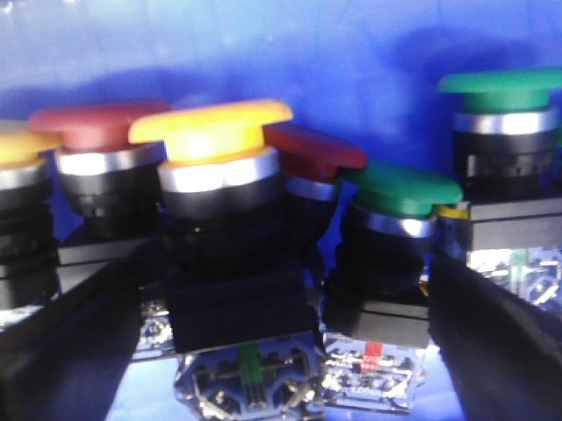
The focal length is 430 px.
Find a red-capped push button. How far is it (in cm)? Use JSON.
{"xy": [97, 127], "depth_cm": 11.4}
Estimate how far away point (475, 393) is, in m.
0.09
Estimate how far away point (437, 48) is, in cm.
15.0
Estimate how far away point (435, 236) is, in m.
0.15
